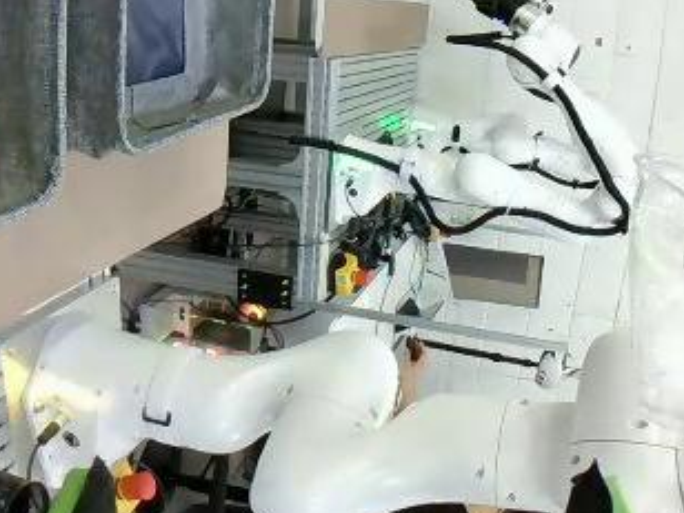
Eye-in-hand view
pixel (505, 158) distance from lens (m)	2.5
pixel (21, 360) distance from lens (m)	0.8
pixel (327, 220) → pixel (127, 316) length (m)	1.0
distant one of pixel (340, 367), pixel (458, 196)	pixel (458, 196)
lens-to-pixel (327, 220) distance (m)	2.0
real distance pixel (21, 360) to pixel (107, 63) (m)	0.4
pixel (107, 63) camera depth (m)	0.6
